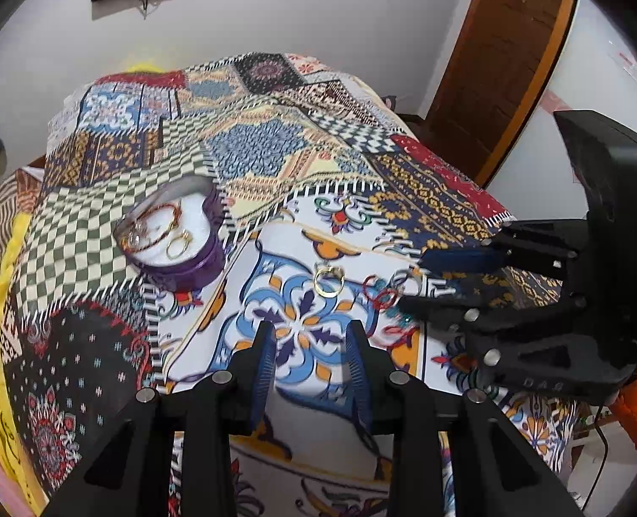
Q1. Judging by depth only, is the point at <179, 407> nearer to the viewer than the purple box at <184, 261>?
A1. yes

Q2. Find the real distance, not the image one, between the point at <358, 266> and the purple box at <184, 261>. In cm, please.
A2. 11.6

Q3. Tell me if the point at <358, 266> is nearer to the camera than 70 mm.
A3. no

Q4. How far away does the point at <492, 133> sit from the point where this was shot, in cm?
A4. 130.5

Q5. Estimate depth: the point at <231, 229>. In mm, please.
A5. 214

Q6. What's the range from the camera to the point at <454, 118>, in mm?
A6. 1564

